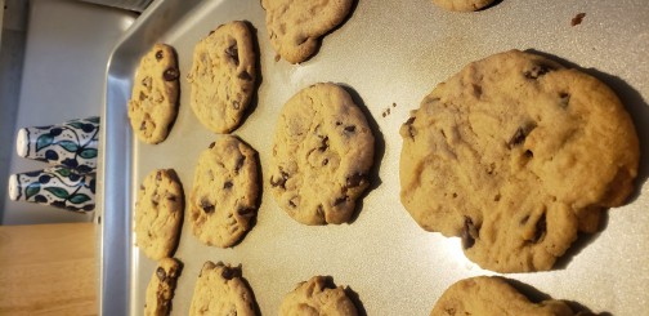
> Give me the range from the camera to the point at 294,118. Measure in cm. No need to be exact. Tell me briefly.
Maybe 33 cm.
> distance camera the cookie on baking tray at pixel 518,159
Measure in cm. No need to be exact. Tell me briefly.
Depth: 27 cm.
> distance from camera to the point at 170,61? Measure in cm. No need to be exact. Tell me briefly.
40 cm.
